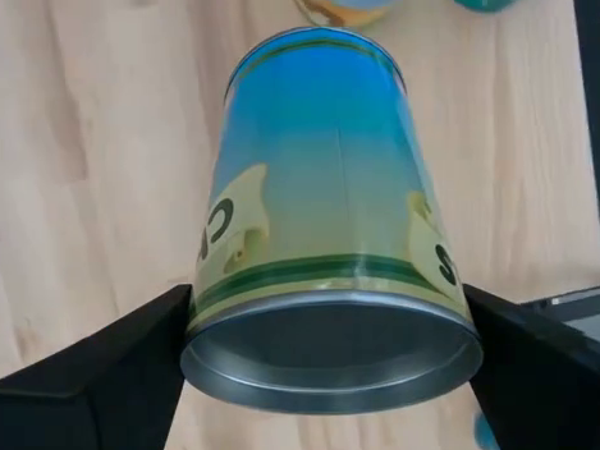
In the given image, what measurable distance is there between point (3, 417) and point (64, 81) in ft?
1.26

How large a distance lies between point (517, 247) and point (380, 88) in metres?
0.20

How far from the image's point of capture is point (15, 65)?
349 millimetres

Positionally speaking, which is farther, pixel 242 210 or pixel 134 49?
pixel 134 49

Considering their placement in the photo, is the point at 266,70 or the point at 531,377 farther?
the point at 266,70

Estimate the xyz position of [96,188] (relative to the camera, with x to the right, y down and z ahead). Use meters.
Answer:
(-0.181, -0.032, 0.364)

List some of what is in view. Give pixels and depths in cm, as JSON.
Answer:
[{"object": "blue can", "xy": [328, 215], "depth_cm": 8.4}]

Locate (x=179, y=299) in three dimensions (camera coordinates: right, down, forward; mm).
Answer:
(-27, 17, 94)

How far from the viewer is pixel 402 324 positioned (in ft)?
0.29

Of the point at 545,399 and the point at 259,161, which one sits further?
the point at 259,161

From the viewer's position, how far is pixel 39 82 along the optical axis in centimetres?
35.2

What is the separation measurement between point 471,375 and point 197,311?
2.49 inches

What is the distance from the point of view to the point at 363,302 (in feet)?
0.24

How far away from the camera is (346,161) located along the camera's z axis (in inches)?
3.69

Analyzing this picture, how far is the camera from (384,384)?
104mm

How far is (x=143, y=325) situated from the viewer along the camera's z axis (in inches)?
3.12

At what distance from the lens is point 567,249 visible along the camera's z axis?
27.4cm

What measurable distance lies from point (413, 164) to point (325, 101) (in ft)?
0.09
